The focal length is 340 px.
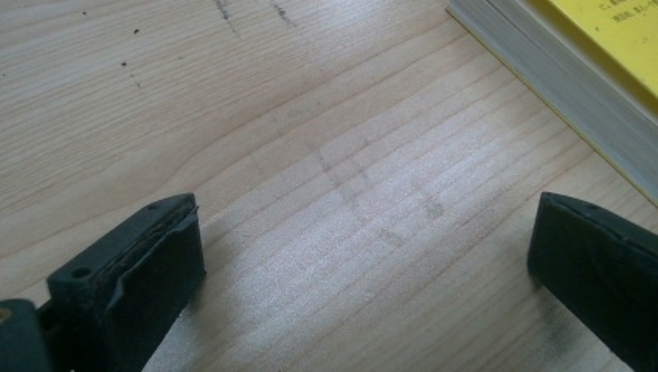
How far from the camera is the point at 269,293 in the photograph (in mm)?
95

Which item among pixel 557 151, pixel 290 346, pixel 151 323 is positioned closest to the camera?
pixel 151 323

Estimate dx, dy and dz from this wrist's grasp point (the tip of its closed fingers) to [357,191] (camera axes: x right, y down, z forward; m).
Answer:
(-0.001, -0.006, -0.006)

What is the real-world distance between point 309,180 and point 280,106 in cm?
3.2

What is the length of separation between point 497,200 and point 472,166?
0.044ft

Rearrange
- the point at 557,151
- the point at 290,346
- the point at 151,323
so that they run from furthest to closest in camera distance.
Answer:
the point at 557,151 > the point at 290,346 > the point at 151,323

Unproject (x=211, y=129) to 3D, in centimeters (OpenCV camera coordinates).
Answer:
(-4.1, -2.0, 11.7)

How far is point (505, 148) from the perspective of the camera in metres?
0.113

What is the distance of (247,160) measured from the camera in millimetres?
112

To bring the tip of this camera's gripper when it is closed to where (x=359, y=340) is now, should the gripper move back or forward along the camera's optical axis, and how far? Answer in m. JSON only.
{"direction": "back", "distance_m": 0.024}

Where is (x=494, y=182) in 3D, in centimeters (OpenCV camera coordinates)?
(5.3, -0.1, 10.8)

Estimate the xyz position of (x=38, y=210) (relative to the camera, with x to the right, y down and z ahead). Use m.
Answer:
(-0.093, 0.008, 0.106)

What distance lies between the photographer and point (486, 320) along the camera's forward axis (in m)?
0.092

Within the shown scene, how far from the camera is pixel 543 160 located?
11.2cm

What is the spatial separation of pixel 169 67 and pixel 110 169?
4.5 centimetres

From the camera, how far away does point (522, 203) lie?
10.5 centimetres

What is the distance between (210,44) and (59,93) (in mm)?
58

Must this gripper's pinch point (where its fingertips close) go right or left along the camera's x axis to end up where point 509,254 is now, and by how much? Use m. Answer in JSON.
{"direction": "right", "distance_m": 0.044}

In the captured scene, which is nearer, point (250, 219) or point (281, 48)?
point (250, 219)

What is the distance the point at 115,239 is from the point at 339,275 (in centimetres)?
5.7

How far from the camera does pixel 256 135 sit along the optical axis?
116 mm

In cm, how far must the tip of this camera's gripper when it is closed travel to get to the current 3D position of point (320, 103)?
4.0

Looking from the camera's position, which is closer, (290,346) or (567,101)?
(290,346)

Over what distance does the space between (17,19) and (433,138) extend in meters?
0.177

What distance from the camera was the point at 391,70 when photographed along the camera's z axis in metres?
0.127

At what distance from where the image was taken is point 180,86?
0.125 metres

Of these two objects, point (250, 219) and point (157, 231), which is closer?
point (157, 231)
